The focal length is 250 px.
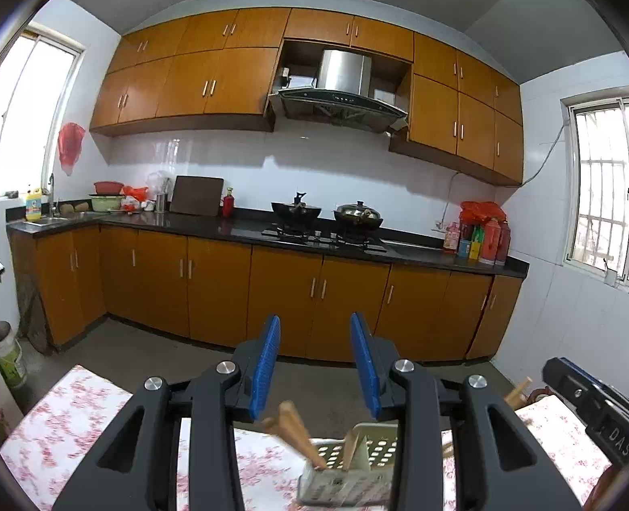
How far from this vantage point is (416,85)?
127.7 cm

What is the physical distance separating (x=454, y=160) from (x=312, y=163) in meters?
1.058

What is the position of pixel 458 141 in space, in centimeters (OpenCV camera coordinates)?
(98.2, -78.4, 136.4)

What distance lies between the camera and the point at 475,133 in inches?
53.04

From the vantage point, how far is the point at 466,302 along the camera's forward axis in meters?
1.387

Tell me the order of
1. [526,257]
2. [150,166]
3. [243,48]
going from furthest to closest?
[150,166] > [526,257] > [243,48]

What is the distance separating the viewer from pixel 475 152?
54.30 inches

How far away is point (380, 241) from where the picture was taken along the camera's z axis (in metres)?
1.707

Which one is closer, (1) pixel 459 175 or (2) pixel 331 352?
(2) pixel 331 352

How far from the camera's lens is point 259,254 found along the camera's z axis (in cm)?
127.9

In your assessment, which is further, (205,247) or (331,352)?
(331,352)

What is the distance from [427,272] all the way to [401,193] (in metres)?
0.735

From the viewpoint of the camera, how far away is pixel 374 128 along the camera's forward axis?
162.1 centimetres

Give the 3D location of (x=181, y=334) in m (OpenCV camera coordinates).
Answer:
(-0.854, 0.508, 1.380)

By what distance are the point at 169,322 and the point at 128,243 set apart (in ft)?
1.860

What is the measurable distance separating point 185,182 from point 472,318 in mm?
2301

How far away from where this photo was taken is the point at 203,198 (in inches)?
66.65

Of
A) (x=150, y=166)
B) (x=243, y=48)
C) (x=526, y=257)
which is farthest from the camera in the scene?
(x=150, y=166)

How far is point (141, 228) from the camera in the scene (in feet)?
3.997

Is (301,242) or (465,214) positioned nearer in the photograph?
(301,242)

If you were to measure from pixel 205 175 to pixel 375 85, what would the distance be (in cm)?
152.6

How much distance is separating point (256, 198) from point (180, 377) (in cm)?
130.7

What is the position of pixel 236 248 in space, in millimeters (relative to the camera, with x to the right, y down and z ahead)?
(-411, -35, 1266)
